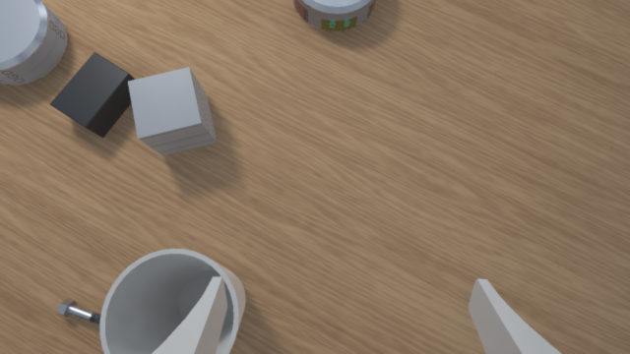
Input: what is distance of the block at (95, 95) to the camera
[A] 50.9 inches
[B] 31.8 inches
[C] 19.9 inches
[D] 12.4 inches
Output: [D]
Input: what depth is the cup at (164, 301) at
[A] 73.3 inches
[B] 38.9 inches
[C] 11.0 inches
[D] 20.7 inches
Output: [C]
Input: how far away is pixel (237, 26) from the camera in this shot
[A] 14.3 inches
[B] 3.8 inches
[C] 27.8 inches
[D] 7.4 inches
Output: [A]
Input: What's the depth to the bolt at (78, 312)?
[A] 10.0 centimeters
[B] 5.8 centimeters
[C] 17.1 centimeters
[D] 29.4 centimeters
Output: [D]
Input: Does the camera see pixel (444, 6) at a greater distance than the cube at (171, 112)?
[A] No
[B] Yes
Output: [B]
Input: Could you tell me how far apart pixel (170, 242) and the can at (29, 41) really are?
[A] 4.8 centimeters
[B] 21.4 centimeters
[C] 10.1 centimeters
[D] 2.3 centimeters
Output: [B]
